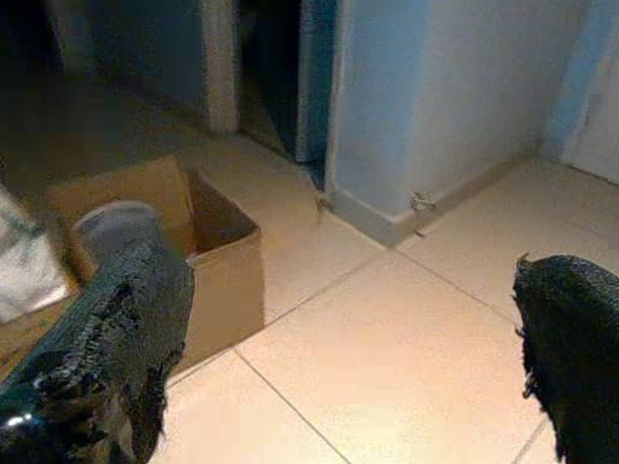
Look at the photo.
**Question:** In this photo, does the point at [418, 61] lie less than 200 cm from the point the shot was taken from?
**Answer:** yes

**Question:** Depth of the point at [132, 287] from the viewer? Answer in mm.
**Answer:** roughly 75 mm

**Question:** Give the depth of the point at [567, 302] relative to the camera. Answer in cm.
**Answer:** roughly 7.7 cm

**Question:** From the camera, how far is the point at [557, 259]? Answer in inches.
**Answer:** roughly 3.5 in

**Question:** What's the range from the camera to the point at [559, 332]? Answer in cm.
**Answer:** roughly 8.1 cm

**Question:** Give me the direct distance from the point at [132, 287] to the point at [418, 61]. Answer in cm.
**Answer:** roughly 99.1 cm

